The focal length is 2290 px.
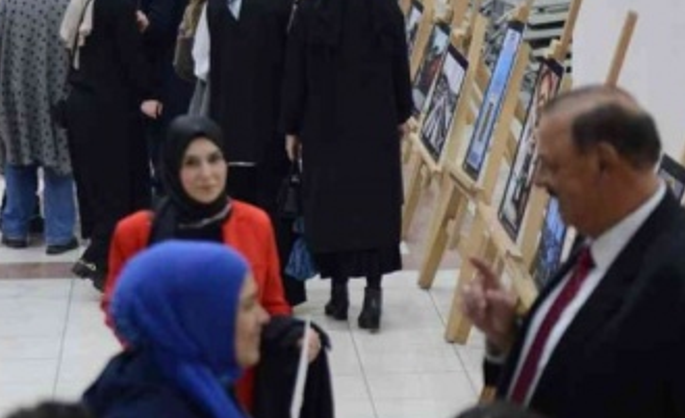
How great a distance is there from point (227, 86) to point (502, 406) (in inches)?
269

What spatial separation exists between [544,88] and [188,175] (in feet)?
8.94

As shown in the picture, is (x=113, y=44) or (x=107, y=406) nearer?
(x=107, y=406)

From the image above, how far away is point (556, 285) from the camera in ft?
14.9

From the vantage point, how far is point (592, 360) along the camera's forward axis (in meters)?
4.29

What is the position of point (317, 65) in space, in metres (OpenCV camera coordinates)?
(-0.11, -0.61, 9.77)

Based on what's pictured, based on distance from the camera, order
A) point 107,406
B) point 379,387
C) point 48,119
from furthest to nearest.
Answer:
point 48,119 → point 379,387 → point 107,406

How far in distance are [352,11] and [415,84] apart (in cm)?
258

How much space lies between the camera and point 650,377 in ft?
13.9

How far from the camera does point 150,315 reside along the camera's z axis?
4.19m

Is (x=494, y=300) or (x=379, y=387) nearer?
(x=494, y=300)

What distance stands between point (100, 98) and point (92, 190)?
44cm

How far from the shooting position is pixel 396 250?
10215mm

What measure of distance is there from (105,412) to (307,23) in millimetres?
5636

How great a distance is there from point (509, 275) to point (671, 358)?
16.9 feet

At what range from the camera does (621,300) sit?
14.2 ft

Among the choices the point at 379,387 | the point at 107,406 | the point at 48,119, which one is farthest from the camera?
the point at 48,119

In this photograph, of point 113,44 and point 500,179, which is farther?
point 500,179

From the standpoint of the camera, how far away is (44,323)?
1059cm

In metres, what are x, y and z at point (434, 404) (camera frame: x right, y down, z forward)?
(0.37, 0.79, 9.30)

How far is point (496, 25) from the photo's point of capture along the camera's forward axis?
16167 millimetres

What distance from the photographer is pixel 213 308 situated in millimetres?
4190

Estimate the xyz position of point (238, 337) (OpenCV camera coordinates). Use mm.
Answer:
(-191, 237, 4220)
